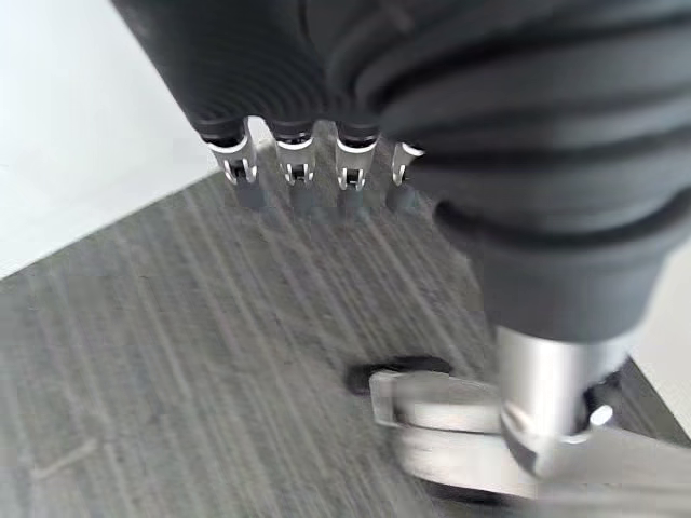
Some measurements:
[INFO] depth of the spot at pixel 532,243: 6.6 centimeters.
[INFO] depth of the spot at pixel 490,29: 4.8 centimeters.
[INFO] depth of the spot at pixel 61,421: 58.3 centimeters.
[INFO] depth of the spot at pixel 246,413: 58.5 centimeters.
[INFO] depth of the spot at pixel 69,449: 57.2 centimeters.
